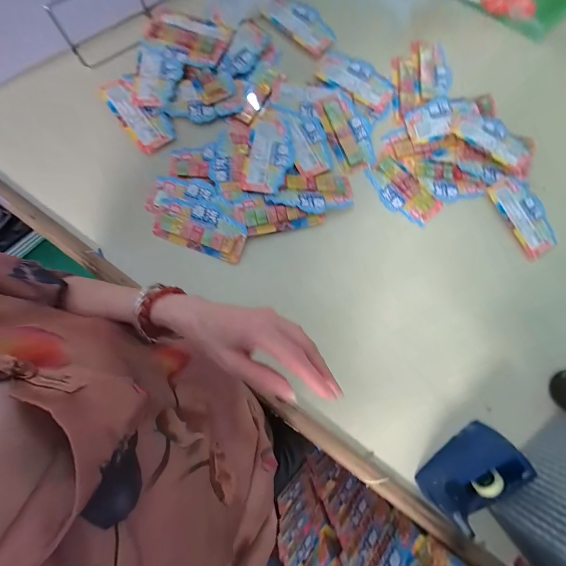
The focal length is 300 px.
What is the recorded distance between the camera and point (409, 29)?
580 mm

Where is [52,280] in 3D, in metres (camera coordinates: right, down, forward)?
(-0.234, -0.002, 0.302)

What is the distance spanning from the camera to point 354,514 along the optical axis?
0.65 m

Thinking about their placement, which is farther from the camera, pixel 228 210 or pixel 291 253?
pixel 291 253

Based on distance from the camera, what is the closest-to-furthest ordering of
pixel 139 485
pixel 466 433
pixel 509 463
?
pixel 139 485 → pixel 509 463 → pixel 466 433

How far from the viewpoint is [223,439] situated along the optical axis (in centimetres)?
31.3

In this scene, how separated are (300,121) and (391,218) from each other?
234mm

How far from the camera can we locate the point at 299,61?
0.55 m

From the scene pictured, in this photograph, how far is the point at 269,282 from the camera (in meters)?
0.57

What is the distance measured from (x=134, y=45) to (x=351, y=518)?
1.02 metres

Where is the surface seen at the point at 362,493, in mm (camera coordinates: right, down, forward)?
(179, 470, 665)

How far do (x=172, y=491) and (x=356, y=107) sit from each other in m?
0.61

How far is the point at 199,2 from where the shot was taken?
0.56 m

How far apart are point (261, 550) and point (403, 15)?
978 mm

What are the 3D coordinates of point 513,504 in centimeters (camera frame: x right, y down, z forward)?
(31.6, 30.5, 40.8)

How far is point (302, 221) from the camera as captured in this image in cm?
49.8

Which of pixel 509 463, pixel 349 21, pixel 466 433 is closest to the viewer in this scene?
pixel 509 463

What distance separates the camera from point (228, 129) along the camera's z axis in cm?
51.9

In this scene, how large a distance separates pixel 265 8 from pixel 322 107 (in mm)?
194

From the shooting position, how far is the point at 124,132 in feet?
1.70

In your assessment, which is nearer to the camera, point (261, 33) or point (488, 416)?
point (488, 416)

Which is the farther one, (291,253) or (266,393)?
(291,253)

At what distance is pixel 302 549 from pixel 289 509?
0.21 meters
